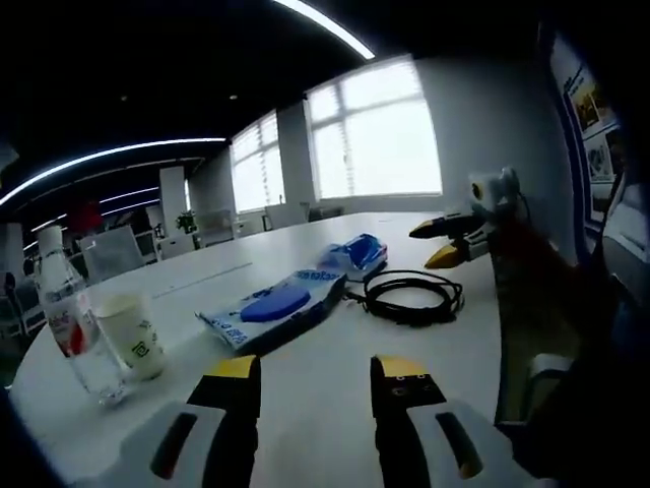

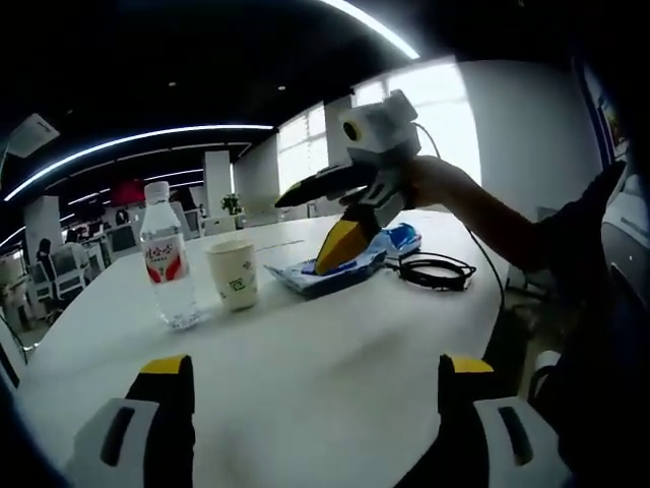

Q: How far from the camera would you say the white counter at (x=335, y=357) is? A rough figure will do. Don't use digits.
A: eighteen centimetres
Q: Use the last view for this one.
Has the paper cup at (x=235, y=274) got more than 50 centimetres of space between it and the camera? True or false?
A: false
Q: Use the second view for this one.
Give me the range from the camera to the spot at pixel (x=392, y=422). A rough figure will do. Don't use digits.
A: ten centimetres
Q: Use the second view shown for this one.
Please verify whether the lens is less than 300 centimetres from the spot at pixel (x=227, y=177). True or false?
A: false
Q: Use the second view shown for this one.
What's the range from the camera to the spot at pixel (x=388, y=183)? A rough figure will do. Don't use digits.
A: nineteen centimetres
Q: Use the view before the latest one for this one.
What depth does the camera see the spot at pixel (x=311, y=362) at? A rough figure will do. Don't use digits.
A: nineteen centimetres
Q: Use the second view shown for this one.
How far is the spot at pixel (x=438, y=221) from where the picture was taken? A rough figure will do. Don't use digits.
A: one hundred two centimetres
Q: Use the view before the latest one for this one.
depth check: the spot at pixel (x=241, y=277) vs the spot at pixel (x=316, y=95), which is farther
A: the spot at pixel (x=316, y=95)
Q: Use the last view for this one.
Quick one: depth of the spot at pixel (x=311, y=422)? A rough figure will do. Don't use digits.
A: eleven centimetres
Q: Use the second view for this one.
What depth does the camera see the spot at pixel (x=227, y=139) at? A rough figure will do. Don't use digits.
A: four hundred seventy-one centimetres
